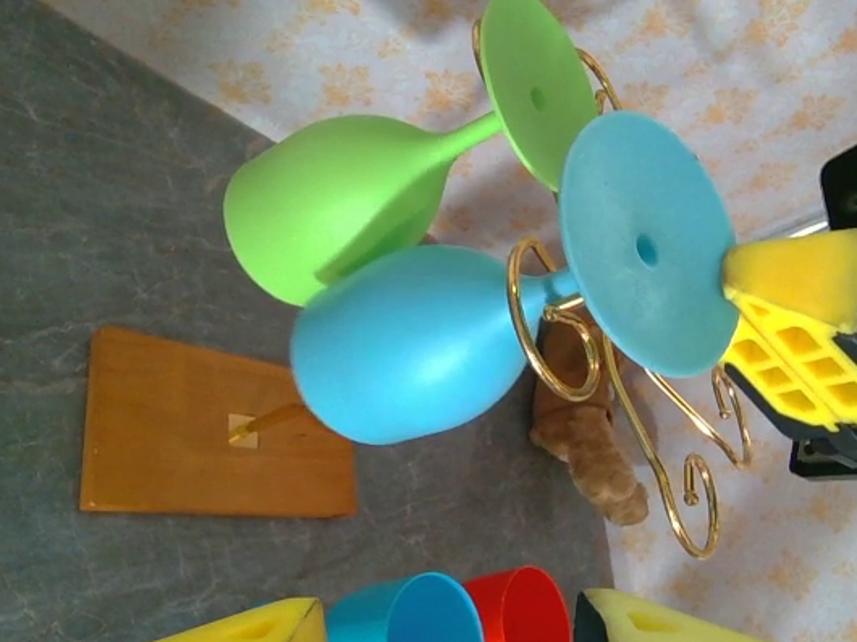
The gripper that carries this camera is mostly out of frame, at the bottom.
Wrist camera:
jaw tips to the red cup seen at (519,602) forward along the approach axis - 11.1 inches
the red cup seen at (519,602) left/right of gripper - Right
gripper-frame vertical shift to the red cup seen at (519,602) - Down 10.7 inches
